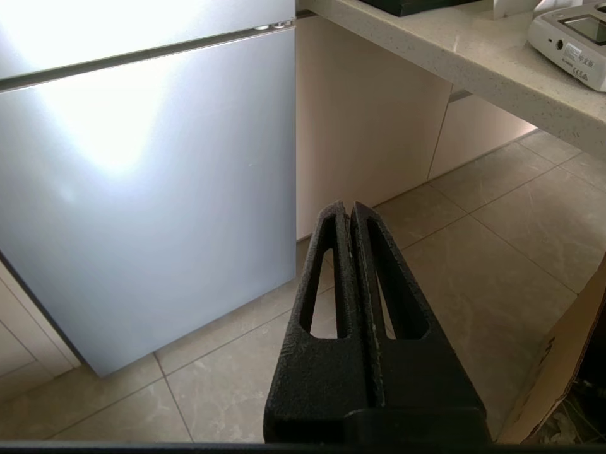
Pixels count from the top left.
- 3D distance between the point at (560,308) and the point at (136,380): 125 cm
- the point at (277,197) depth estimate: 103 cm
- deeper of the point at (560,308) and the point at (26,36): the point at (560,308)
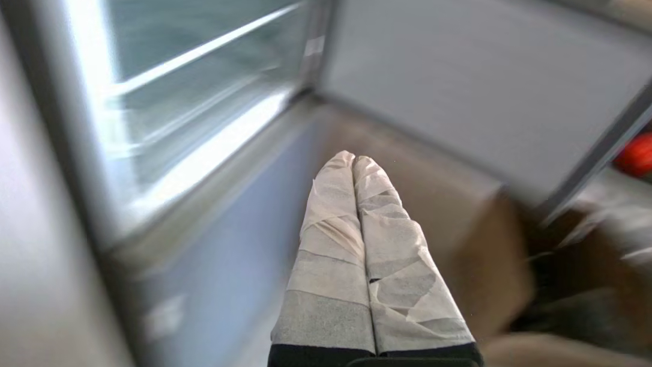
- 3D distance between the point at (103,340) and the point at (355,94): 65 cm
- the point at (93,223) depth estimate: 47 cm
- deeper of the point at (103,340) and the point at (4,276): the point at (103,340)
